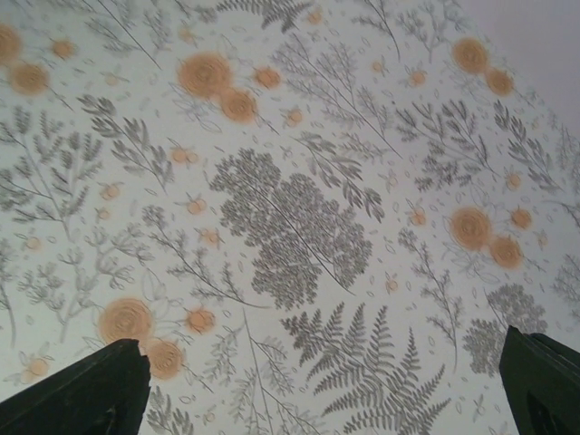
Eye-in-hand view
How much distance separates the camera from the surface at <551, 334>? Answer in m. That's 0.334 m.
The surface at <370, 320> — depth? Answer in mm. Maybe 325 mm.
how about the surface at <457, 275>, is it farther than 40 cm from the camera No.
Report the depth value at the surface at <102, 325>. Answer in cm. About 31.1 cm from the camera.
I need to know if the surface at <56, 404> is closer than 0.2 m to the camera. Yes.
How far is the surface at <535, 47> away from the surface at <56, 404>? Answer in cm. They're about 44.4 cm apart.
